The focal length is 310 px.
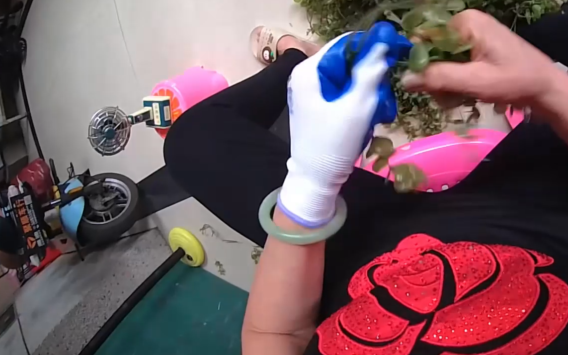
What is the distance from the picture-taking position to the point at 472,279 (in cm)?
18.5

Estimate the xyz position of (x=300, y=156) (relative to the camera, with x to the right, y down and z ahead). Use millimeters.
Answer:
(12, -15, 218)

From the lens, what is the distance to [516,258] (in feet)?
0.586

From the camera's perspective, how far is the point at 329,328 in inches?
8.56

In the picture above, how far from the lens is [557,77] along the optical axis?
14.2 cm

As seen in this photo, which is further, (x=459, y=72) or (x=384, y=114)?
(x=384, y=114)

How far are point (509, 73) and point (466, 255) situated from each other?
0.147m

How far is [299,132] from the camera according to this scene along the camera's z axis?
0.212 meters

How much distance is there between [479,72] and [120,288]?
1419 millimetres

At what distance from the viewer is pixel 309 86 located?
19.7cm

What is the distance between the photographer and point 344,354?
186 mm

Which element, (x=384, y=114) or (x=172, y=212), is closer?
(x=384, y=114)

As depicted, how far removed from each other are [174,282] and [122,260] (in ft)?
0.877

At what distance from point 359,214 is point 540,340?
286 millimetres

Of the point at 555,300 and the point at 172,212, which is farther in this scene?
the point at 172,212

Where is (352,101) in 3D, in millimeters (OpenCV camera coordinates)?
(42, -48, 184)

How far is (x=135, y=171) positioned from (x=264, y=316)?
49.59 inches

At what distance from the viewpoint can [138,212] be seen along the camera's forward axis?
1.335m

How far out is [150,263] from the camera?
4.287 ft

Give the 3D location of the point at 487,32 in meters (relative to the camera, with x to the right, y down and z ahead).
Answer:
(0.130, -0.099, 0.153)

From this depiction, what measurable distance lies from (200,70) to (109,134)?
368 mm
